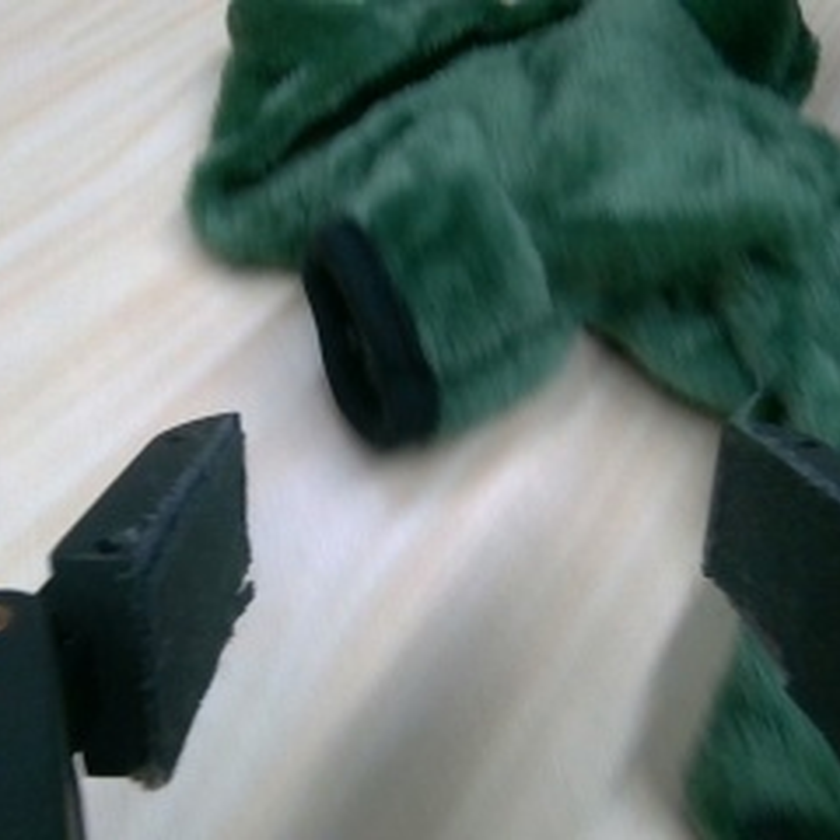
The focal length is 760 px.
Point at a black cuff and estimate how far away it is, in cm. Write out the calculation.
Position in the image: (369, 351)
Edge pixels: (322, 230), (407, 441)
Apparent size = √((407 − 322)² + (441 − 230)²) = 227 px
Real size ≈ 4.6 cm
Depth = focal length × real size / apparent size = 760 × 4.6 / 227 = 15.4 cm
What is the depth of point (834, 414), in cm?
14.9
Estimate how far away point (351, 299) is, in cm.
14.9
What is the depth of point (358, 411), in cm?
16.3
